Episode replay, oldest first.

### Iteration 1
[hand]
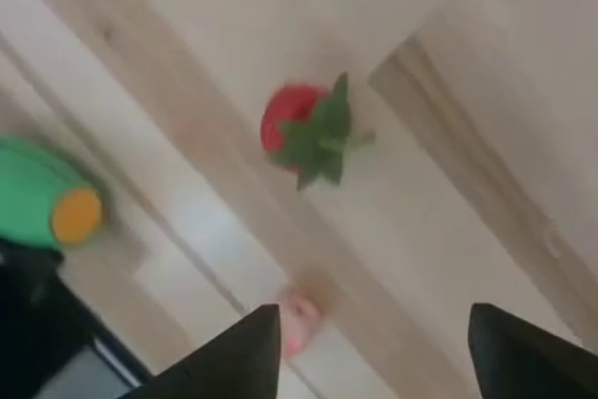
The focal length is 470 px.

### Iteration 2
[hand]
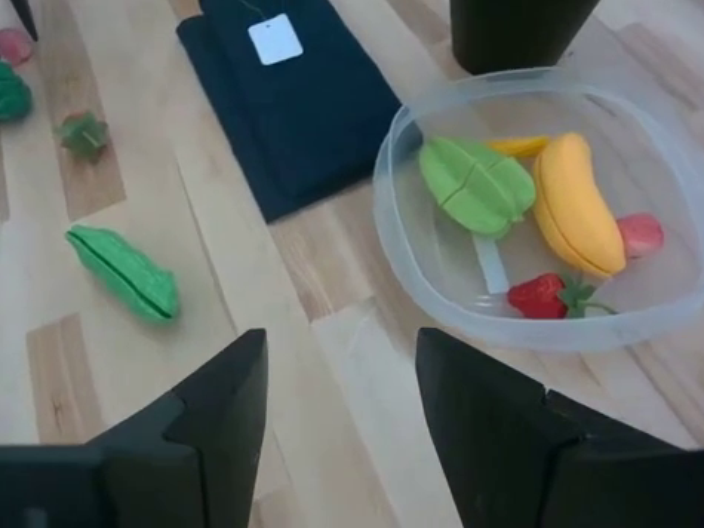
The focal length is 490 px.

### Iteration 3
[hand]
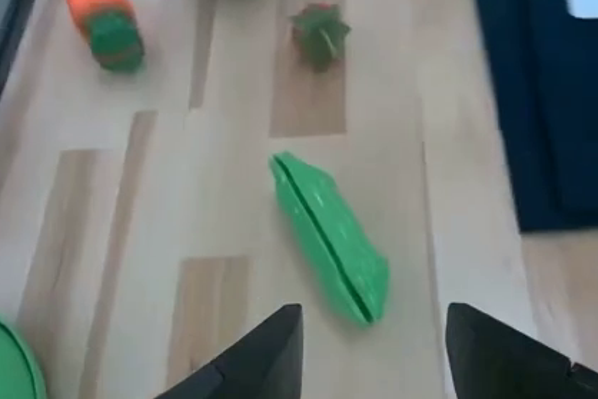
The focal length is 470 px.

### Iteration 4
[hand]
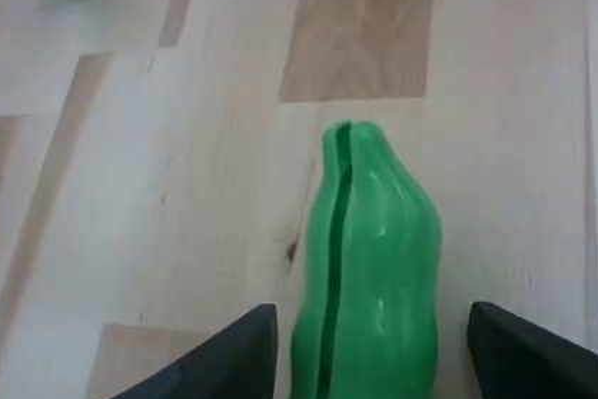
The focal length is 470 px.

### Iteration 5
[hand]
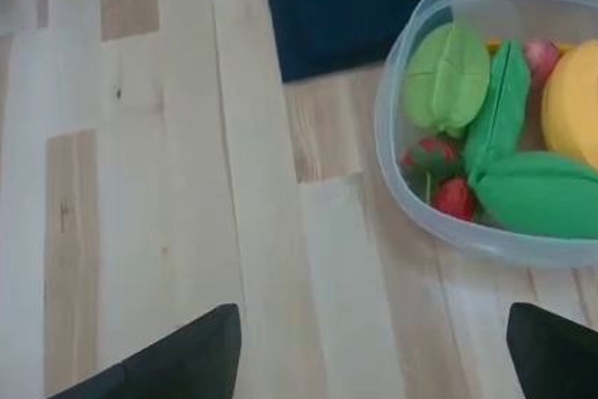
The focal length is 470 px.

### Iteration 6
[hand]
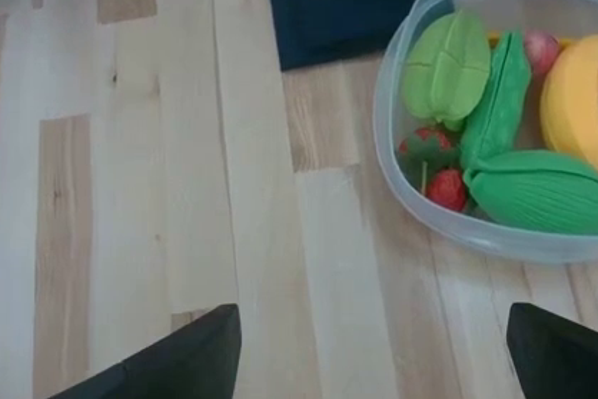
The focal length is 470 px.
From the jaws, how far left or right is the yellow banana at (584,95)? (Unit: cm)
Right by 13.6 cm.
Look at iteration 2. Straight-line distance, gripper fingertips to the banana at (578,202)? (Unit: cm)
23.0 cm.
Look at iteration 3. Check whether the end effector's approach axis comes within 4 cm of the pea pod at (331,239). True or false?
True.
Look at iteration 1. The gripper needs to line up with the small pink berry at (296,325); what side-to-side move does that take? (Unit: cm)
Left by 2.9 cm.
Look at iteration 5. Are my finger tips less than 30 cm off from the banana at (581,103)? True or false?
True.
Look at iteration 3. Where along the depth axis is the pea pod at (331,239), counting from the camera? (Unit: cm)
21.7 cm.
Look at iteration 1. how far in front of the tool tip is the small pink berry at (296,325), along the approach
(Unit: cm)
10.7 cm.
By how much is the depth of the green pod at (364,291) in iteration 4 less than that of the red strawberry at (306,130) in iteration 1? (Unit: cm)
7.1 cm.
